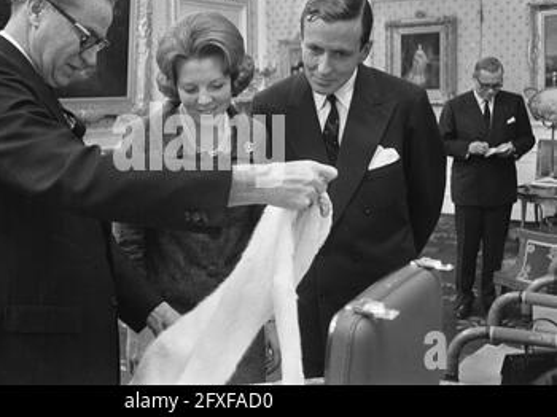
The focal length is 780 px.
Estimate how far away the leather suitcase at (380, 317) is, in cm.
138.1
